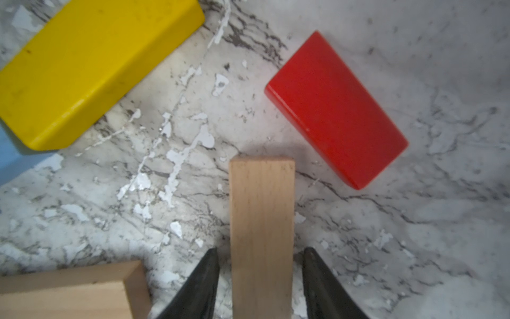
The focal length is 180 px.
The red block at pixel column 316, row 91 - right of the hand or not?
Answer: Yes
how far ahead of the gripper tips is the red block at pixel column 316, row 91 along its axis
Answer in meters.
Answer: About 0.014 m
